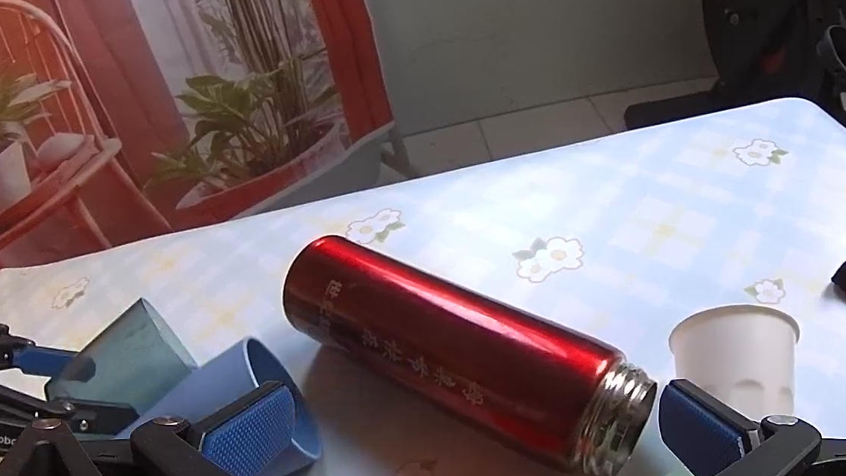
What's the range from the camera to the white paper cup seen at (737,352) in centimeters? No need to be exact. 22 centimeters
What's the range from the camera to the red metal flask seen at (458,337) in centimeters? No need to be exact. 25 centimeters
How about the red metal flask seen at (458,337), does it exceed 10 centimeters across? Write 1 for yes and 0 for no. 0
